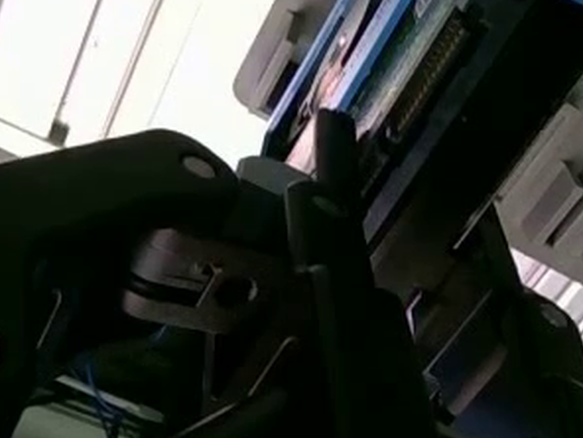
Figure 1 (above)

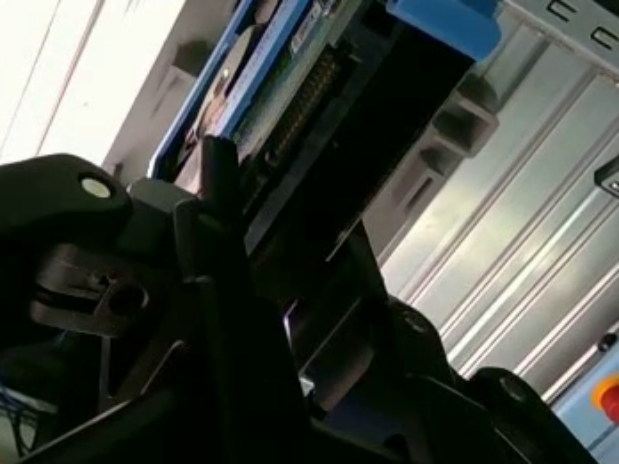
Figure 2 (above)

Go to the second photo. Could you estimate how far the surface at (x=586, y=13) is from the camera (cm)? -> 28.9 cm
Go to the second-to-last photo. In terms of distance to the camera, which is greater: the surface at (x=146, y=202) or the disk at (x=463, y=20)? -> the disk at (x=463, y=20)
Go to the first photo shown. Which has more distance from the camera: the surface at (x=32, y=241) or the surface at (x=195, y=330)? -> the surface at (x=195, y=330)
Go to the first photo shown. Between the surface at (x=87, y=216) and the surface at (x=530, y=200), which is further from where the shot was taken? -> the surface at (x=530, y=200)
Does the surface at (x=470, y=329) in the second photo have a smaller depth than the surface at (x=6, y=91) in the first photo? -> no
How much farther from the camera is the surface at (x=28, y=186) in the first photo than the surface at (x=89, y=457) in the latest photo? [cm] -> 2.4 cm
